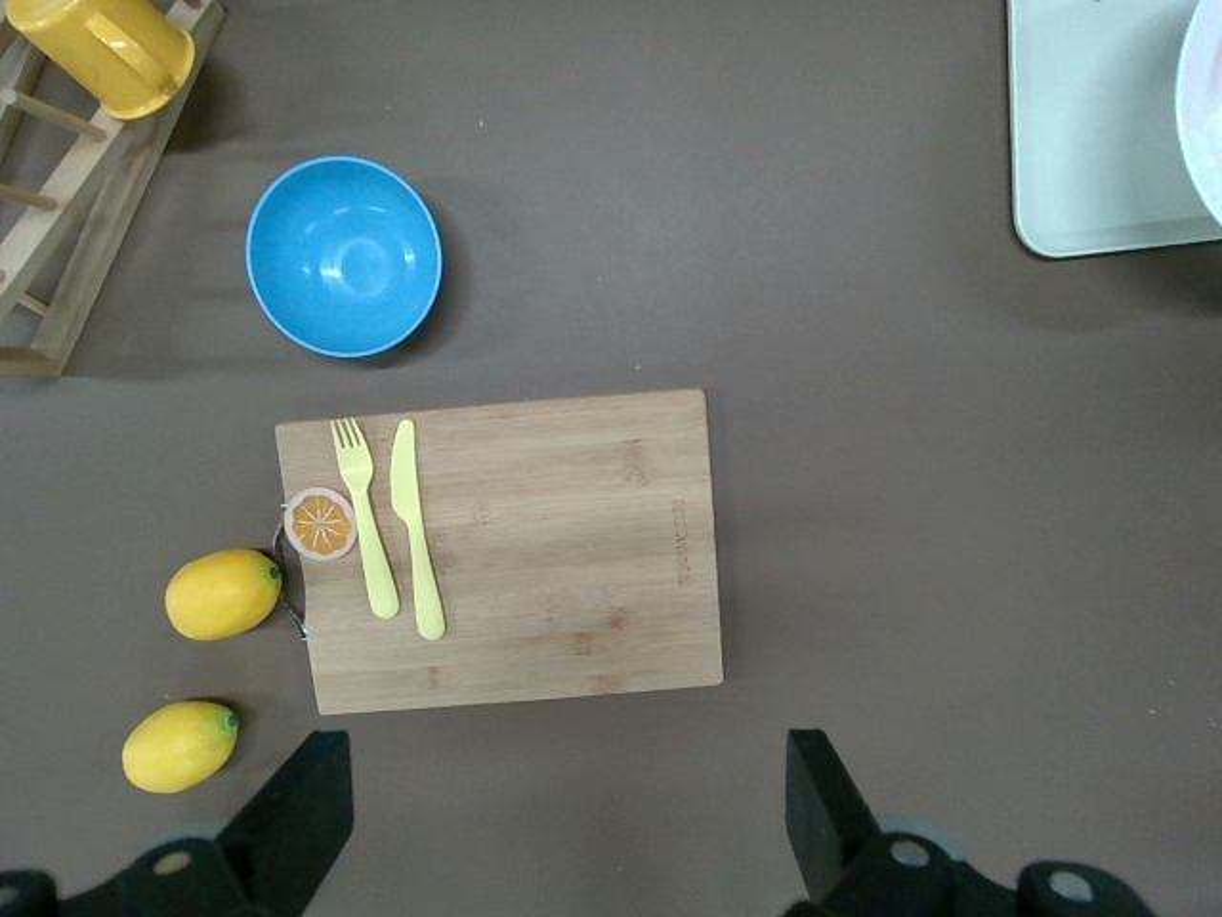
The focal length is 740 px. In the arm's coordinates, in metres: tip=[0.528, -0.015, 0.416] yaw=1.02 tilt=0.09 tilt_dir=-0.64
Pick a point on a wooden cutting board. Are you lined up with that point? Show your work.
Wooden cutting board: pixel (566, 507)
Going straight down, the gripper lands at: (608, 454)
Offset right in the picture ≈ -0.034 m
Offset up in the picture ≈ -0.041 m
Picture right, in the arm's axes = (cos(yaw), sin(yaw)) = (cos(1.02), sin(1.02)) = (0.523, 0.852)
Picture up, in the arm's axes = (-sin(yaw), cos(yaw)) = (-0.852, 0.523)
Move = offset right · picture right + offset up · picture up = -0.034 · (0.523, 0.852) + (-0.041) · (-0.852, 0.523) = (0.017, -0.050) m
Goal = tip + move = (0.528, -0.015) + (0.017, -0.050) = (0.545, -0.065) m
Distance to move = √(0.017² + (-0.050)²) = 0.053 m
Lined up (within 0.02 m)? 0.053 ≥ 0.02, so no
